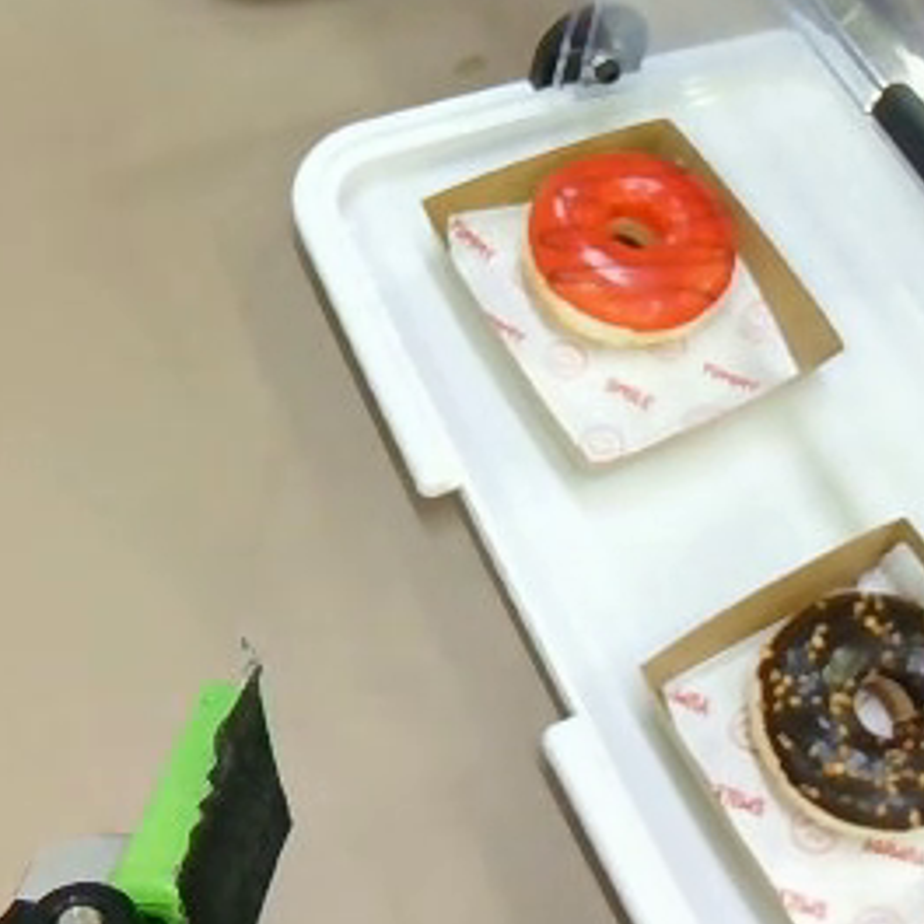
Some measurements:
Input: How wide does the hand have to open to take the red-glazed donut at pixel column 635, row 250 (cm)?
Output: 8.9 centimetres
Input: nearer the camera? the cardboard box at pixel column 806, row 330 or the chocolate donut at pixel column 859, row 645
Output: the chocolate donut
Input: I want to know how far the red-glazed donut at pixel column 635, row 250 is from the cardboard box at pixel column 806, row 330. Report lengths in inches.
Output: 3.2 inches
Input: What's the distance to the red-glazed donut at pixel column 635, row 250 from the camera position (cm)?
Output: 52.6 centimetres
